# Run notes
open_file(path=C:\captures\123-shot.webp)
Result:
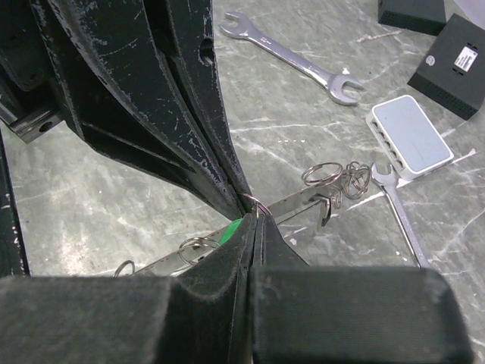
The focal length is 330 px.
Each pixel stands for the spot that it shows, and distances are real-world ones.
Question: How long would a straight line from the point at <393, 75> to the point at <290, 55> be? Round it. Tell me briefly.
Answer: Just about 6 in.

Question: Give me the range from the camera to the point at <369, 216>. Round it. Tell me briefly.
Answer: I'd say 15 in.

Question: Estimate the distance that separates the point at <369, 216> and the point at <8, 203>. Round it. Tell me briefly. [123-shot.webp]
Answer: 15 in

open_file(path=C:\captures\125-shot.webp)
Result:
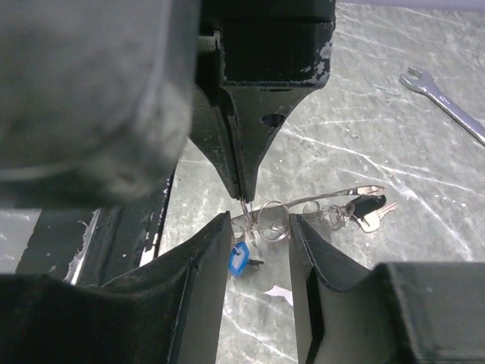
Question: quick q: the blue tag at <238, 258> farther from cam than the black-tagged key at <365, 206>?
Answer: No

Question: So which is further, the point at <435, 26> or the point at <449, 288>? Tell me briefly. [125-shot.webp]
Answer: The point at <435, 26>, it's more distant.

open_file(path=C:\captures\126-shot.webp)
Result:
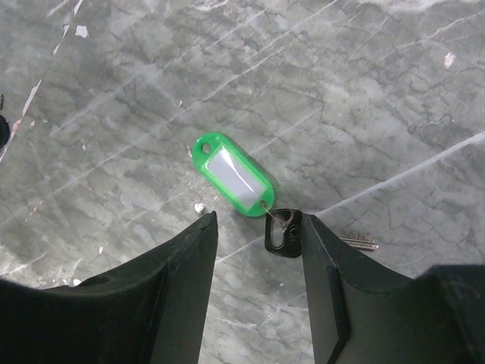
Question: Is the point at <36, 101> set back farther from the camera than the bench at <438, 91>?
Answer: Yes

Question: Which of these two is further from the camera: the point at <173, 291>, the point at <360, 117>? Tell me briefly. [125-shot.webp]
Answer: My answer is the point at <360, 117>.

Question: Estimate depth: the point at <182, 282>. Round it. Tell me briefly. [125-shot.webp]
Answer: Its depth is about 3 in.

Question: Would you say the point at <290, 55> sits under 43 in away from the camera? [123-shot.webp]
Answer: Yes

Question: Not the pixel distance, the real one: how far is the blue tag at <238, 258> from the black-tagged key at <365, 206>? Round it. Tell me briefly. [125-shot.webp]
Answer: Just about 6 in.

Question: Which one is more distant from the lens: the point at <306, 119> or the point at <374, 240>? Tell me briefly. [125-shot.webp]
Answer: The point at <306, 119> is deeper.

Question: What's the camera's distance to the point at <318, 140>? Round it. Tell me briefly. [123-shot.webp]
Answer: The point at <318, 140> sits about 16 in away.

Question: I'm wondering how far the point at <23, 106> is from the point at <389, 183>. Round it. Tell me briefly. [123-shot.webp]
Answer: It's about 15 in.

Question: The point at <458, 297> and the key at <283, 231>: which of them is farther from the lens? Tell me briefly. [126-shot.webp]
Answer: The key at <283, 231>, it's more distant.

